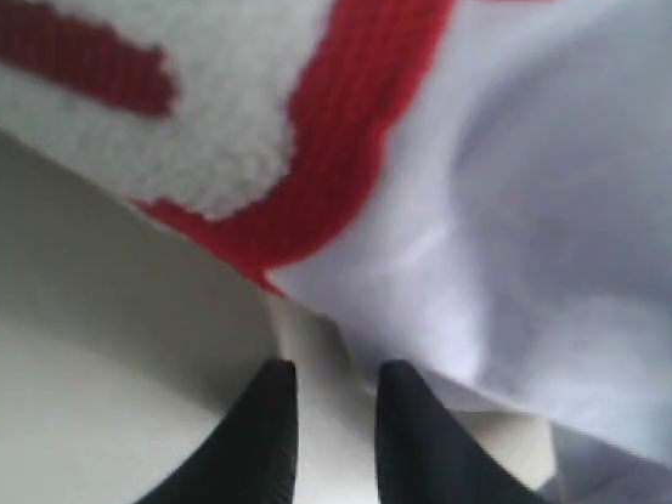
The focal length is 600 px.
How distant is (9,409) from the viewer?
10.8 centimetres

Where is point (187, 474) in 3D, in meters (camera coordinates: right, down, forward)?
(-0.019, 0.029, 0.078)

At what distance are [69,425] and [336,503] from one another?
0.064m

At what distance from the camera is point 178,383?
0.391ft

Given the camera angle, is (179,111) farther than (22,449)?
No

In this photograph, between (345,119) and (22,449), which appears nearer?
(345,119)

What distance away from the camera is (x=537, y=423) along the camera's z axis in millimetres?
163

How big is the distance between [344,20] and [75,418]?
0.086 meters

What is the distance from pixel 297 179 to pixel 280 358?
53 mm

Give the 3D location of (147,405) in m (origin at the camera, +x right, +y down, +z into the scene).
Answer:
(-0.037, 0.030, 0.118)

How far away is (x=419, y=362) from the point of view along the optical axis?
0.373ft

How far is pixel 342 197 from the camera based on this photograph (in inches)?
3.52

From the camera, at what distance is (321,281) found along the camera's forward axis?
0.099 metres

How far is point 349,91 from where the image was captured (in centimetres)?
8.1

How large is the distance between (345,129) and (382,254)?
0.075 feet

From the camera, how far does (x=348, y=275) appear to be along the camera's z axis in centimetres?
9.9

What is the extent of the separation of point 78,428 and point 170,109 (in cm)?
6.5

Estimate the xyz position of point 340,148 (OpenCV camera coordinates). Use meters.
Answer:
(0.001, -0.015, 0.085)

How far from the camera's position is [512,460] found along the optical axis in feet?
0.542
